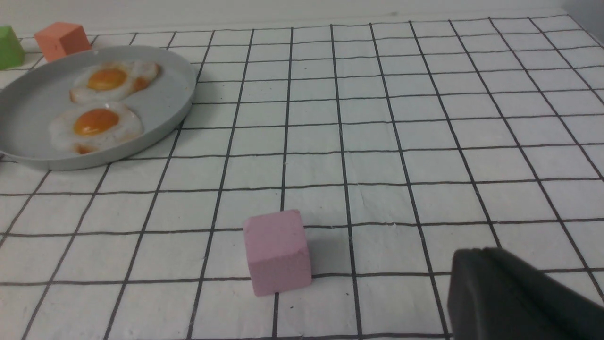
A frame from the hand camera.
(1) how far is the egg at <95, 126> from the pink cube at <273, 230> in real life
I need it in centimetres.
Solution: 22.1
(2) How much is the width of the pink cube at <273, 230>, in centimetres?
Solution: 3.3
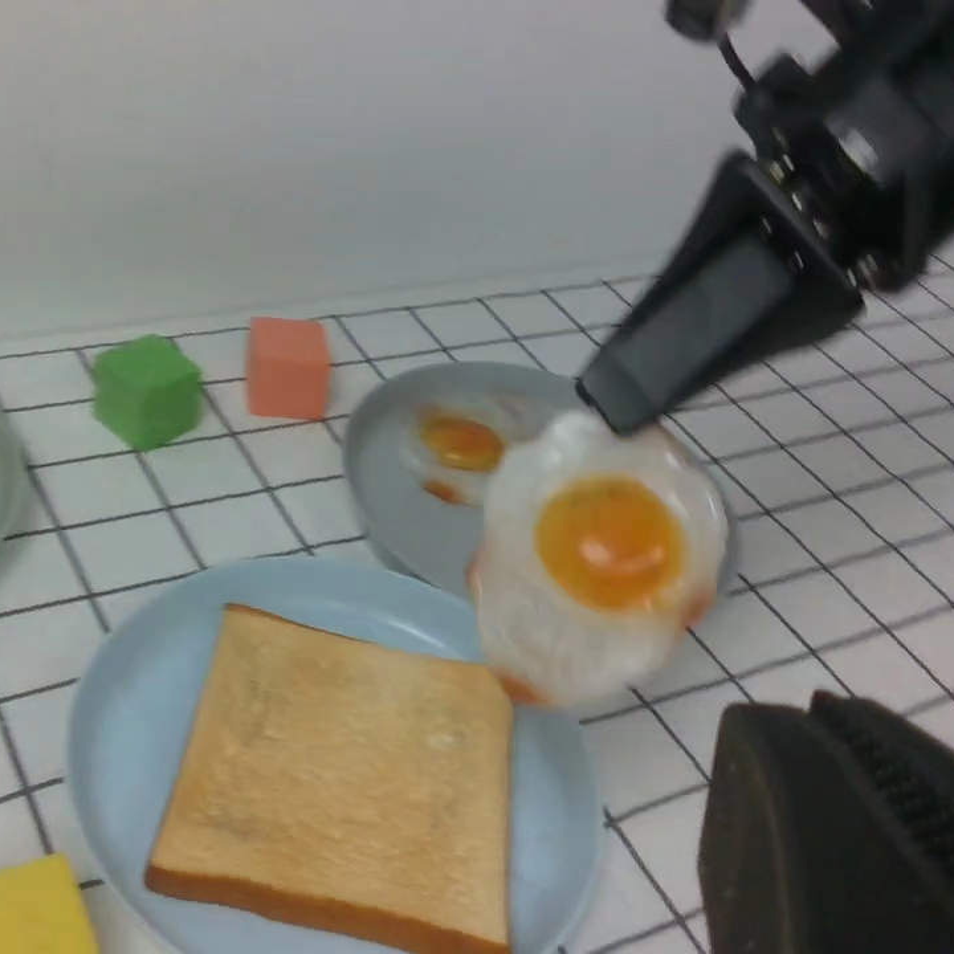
(3) how far is the blue plate at <343, 598> from the pink block at <285, 342> in real life
I need it in centimetres.
Solution: 15.3
(4) How much is the width of the pink block at <285, 342>, in centimetres?
Solution: 4.1
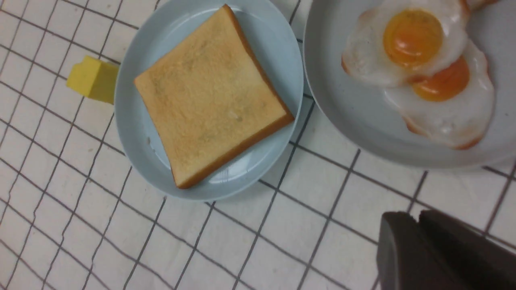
(5) how far is the egg at <445, 105> from the sky-blue plate at <182, 14> in real life
I need it in centimetres.
Solution: 24.5
(6) How much is the width of the toast, in centimetres?
Solution: 11.1
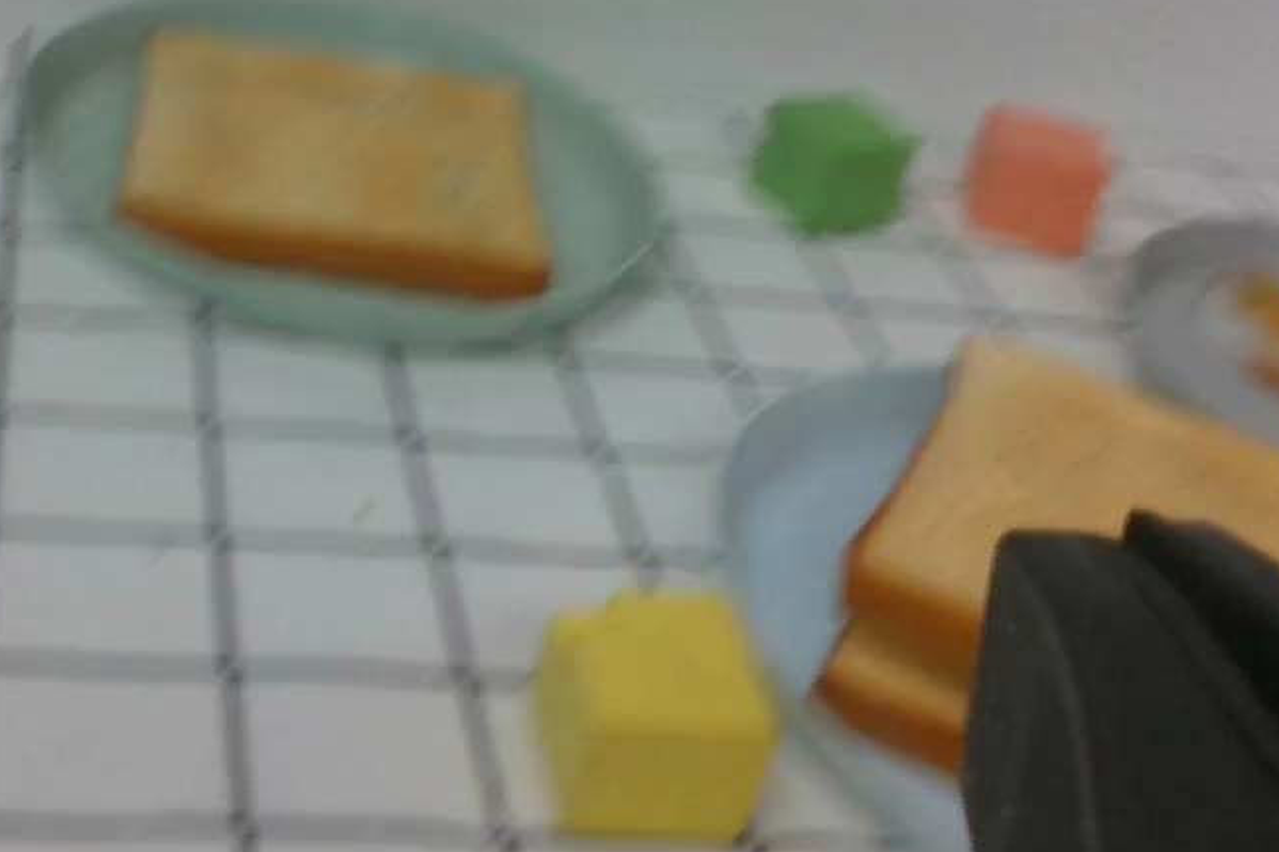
(7) how far is the pale green plate at <77, 87> from the toast at <332, 166> in real life
I need it in centimetres.
Solution: 9.1
